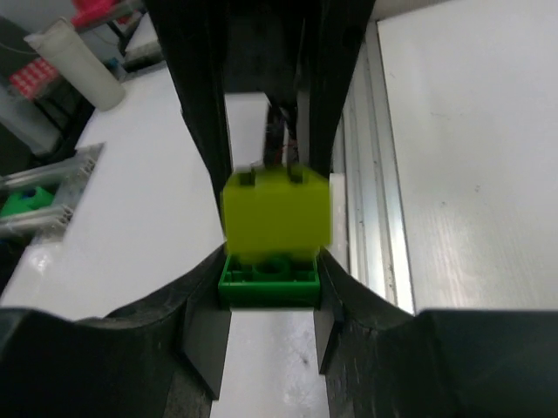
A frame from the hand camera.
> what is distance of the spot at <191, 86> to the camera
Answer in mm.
about 122 mm
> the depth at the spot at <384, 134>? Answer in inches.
about 18.8 in
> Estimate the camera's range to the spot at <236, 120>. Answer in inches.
about 24.1 in
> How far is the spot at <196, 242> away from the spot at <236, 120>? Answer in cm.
about 24.2 cm
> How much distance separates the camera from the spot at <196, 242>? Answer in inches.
about 19.4 in
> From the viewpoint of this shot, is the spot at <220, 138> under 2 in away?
no
